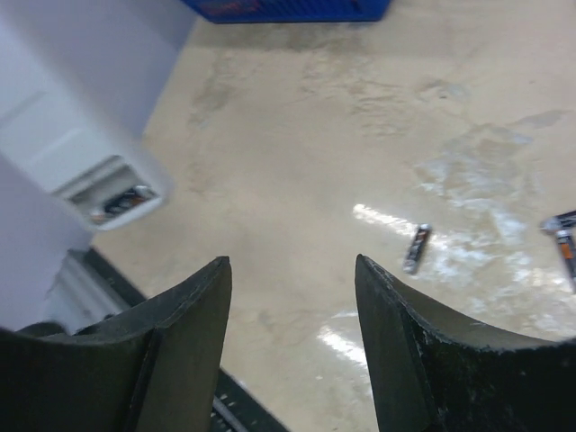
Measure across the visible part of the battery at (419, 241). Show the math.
Real size ≈ 4.4 cm
Edge pixels: (407, 273), (426, 224)
Size in the image = sqrt((426 - 407)^2 + (273 - 224)^2) = 53 px
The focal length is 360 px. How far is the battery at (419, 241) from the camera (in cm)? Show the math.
Distance = focal length * real size / size in the image = 360 * 4.4 / 53 = 29.9 cm
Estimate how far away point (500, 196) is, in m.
0.28
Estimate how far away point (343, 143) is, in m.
0.37
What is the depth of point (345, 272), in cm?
33.1
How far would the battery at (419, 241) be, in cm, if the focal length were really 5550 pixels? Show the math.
Distance = focal length * real size / size in the image = 5550 * 4.4 / 53 = 460.8 cm
